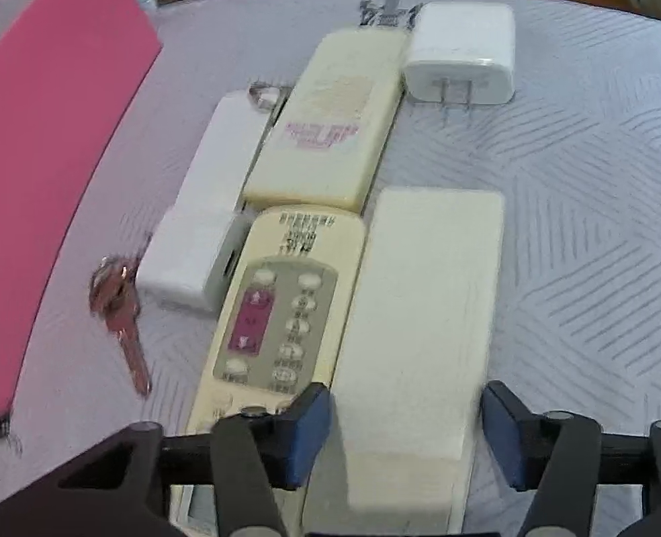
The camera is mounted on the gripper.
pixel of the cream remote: (275,328)
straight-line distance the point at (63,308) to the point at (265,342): 14 cm
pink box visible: true
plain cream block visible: true
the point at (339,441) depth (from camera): 16 cm
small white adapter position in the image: (191,258)
